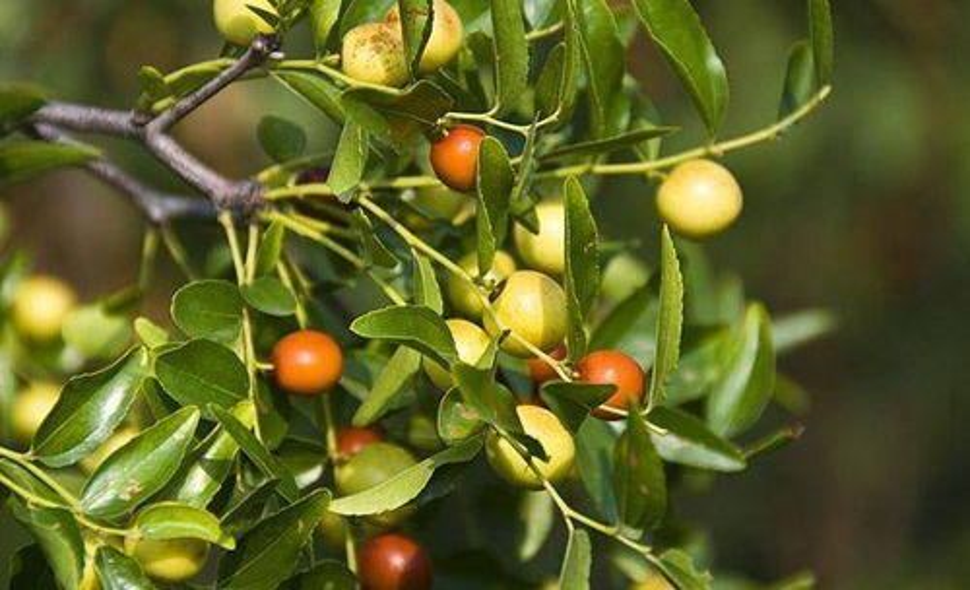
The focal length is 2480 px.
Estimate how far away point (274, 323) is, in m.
0.676
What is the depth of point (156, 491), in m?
0.601
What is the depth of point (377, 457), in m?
0.654
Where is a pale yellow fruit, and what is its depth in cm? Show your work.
Pixel: (546, 439)
Edge pixels: (491, 466), (571, 435)
Span in the image = sqrt((571 - 491)^2 + (466 - 435)^2) = 86 px
Physical span: about 2.1 cm
Depth = focal length * physical span / span in the image = 2480 * 2.1 / 86 = 60.6 cm
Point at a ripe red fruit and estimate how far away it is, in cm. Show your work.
Pixel: (307, 361)
Edge pixels: (274, 361), (342, 363)
Span in the image = sqrt((342 - 274)^2 + (363 - 361)^2) = 68 px
Physical span: about 1.8 cm
Depth = focal length * physical span / span in the image = 2480 * 1.8 / 68 = 65.6 cm
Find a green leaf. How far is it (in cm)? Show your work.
Pixel: (668, 319)
Edge pixels: (662, 400), (666, 226)
Span in the image = sqrt((666 - 662)^2 + (400 - 226)^2) = 174 px
Physical span: about 4.2 cm
Depth = focal length * physical span / span in the image = 2480 * 4.2 / 174 = 59.9 cm
